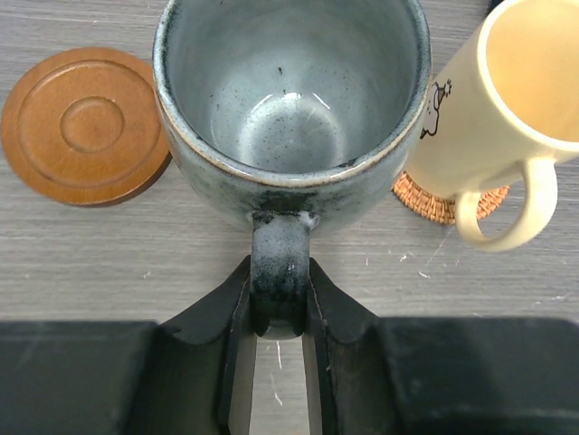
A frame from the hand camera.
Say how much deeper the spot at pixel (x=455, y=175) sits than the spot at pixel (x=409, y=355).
around 171 millimeters
